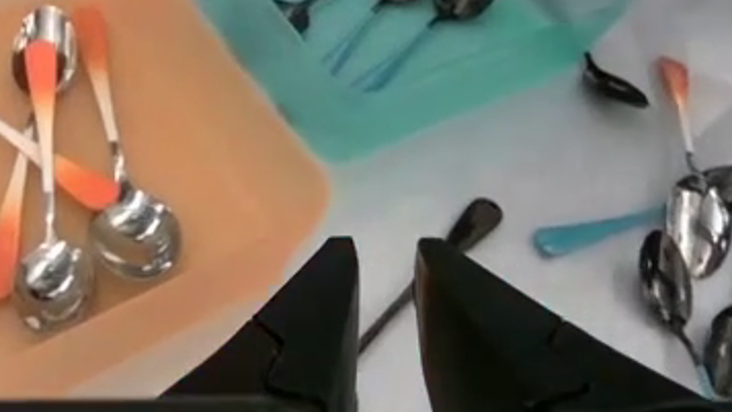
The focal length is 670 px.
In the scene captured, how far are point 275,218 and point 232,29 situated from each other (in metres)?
0.13

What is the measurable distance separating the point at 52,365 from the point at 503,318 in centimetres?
21.4

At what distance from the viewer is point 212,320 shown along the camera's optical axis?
30.3 cm

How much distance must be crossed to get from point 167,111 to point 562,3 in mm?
304

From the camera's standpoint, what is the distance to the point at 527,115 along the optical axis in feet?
1.45

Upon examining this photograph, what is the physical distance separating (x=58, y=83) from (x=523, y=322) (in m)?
0.33

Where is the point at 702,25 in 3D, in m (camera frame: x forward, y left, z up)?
(0.564, -0.282, 0.152)

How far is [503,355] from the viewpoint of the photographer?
69mm

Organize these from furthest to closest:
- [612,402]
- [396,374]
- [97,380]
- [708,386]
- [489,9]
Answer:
1. [489,9]
2. [708,386]
3. [396,374]
4. [97,380]
5. [612,402]

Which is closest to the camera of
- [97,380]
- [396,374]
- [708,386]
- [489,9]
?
[97,380]

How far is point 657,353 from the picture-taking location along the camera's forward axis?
360 mm

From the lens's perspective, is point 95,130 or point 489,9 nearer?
point 95,130

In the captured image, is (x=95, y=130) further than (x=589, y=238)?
No

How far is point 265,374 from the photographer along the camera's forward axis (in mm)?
64

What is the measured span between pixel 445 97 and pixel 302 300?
1.052 feet

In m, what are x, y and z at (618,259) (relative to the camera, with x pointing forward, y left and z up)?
(0.389, -0.142, -0.029)

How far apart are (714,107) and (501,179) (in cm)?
21.0

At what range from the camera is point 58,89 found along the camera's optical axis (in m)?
0.34

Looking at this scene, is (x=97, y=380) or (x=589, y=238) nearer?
(x=97, y=380)

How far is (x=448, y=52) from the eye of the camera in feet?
1.49

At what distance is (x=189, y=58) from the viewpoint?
339 millimetres

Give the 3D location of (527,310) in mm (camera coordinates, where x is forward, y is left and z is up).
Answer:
(80, -19, -12)

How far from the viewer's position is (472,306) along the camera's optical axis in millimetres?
81
